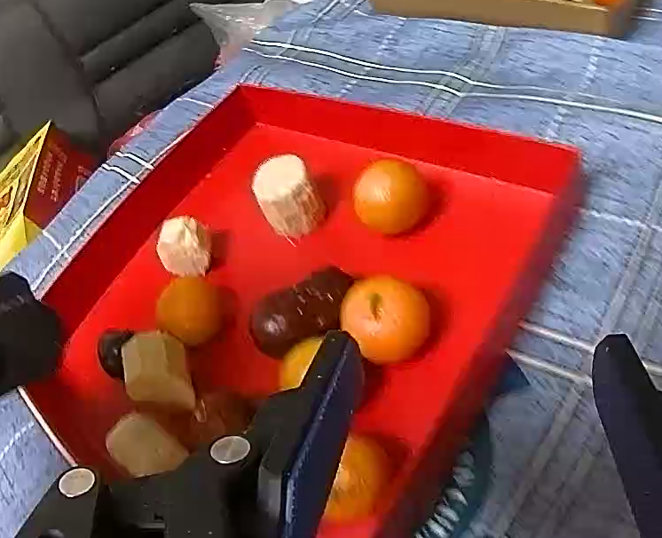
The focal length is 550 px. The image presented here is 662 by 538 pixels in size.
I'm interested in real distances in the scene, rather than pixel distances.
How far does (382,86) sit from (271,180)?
0.423 feet

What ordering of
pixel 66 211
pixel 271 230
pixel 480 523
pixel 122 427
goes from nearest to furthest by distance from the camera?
pixel 480 523, pixel 122 427, pixel 271 230, pixel 66 211

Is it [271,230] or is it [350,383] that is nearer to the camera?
[350,383]

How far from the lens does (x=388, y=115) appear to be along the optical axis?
286 millimetres

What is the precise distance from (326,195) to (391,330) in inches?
4.62

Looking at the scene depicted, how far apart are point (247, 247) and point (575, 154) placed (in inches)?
7.05

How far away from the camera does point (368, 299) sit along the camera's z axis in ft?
0.710

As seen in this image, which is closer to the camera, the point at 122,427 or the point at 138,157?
the point at 122,427

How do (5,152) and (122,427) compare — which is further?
(5,152)

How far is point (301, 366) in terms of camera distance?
0.671 feet

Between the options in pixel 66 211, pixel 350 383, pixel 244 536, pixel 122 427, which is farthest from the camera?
pixel 66 211

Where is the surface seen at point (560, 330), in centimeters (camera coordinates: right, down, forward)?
(9.4, 2.7, 21.1)

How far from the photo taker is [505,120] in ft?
0.966

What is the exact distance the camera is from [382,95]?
0.353 metres

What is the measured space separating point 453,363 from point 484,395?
0.021m

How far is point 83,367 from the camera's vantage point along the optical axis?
291 mm

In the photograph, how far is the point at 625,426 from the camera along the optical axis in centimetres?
8.5

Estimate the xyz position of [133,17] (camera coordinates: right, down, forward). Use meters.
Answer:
(-0.447, -0.501, 1.017)

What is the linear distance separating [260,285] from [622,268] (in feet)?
0.579

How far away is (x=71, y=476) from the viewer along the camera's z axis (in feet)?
0.258

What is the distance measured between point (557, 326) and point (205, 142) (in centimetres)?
24.9

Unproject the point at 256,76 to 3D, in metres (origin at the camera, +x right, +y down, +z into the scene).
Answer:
(-0.063, -0.146, 0.405)

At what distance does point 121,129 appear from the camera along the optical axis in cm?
105.9
